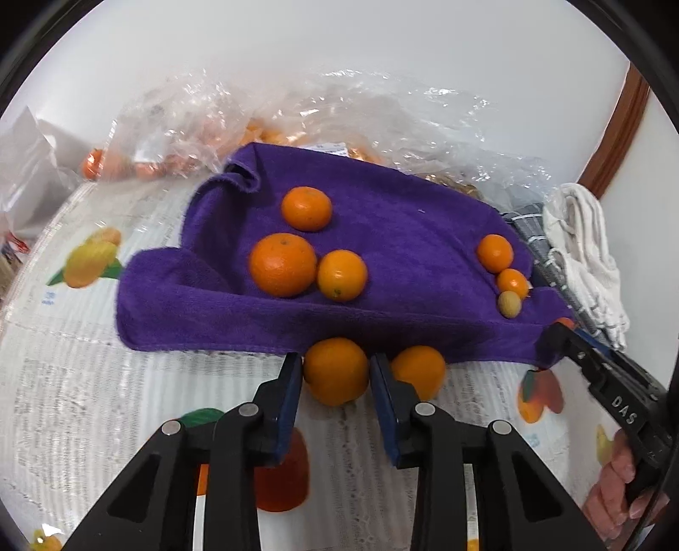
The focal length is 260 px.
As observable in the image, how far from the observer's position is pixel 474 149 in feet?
0.915

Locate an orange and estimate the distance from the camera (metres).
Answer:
(336, 371), 0.112 metres

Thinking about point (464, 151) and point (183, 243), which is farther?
point (464, 151)

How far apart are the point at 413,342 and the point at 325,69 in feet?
1.131

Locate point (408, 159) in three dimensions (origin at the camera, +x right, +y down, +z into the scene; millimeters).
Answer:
(88, -165, 282)

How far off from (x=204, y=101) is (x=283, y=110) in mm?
97

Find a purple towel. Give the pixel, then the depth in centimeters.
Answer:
[394,237], 23.3 centimeters

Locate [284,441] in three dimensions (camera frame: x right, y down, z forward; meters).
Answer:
(-0.017, 0.047, 0.073)

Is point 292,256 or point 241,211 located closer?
point 292,256

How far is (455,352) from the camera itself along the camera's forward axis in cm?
15.3

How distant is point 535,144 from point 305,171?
1.524 ft

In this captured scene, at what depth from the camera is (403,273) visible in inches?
8.04

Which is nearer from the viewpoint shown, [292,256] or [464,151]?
[292,256]

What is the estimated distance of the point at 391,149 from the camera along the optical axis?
0.280m

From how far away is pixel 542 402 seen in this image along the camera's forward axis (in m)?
0.160

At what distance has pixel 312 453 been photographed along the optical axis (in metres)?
0.110

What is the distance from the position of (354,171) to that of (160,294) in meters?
0.228

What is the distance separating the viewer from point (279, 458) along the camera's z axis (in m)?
0.066

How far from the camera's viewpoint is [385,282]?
0.629 ft
